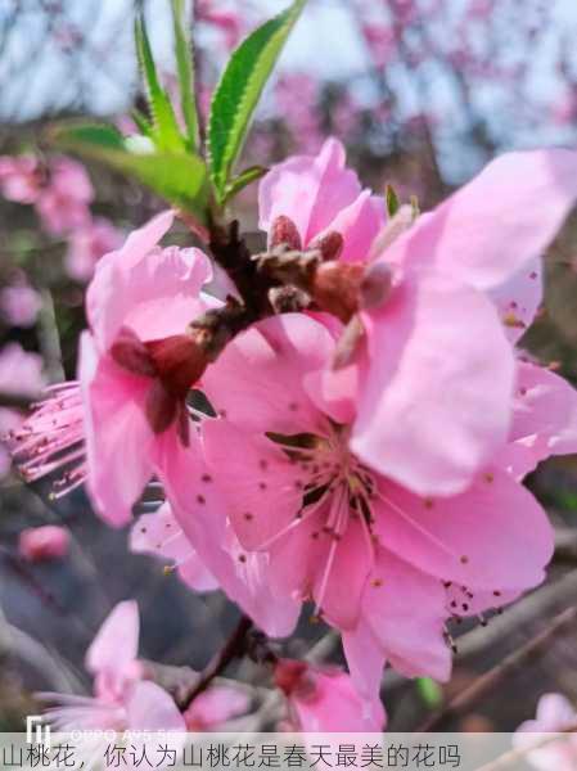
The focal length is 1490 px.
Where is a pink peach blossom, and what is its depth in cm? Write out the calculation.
Pixel: (355, 509)
Edge pixels: (208, 370), (465, 614)
Apparent size = sqrt((465 - 208)^2 + (614 - 370)^2) = 354 px
Physical size ≈ 3.5 cm
Distance = focal length * physical size / apparent size = 1490 * 3.5 / 354 = 14.7 cm
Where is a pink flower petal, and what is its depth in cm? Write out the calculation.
Pixel: (222, 540)
Edge pixels: (166, 437), (282, 635)
Apparent size = sqrt((282 - 166)^2 + (635 - 437)^2) = 229 px
Physical size ≈ 2.2 cm
Distance = focal length * physical size / apparent size = 1490 * 2.2 / 229 = 14.3 cm
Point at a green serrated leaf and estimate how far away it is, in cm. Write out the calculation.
Pixel: (140, 166)
Edge pixels: (53, 126), (208, 194)
Apparent size = sqrt((208 - 53)^2 + (194 - 126)^2) = 169 px
Physical size ≈ 1.5 cm
Distance = focal length * physical size / apparent size = 1490 * 1.5 / 169 = 13.2 cm
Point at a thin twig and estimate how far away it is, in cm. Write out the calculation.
Pixel: (220, 661)
Edge pixels: (181, 709), (251, 621)
Apparent size = sqrt((251 - 181)^2 + (709 - 621)^2) = 112 px
Physical size ≈ 1.6 cm
Distance = focal length * physical size / apparent size = 1490 * 1.6 / 112 = 21.3 cm
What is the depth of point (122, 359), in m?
0.142
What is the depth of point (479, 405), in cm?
12.0
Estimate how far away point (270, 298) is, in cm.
14.2
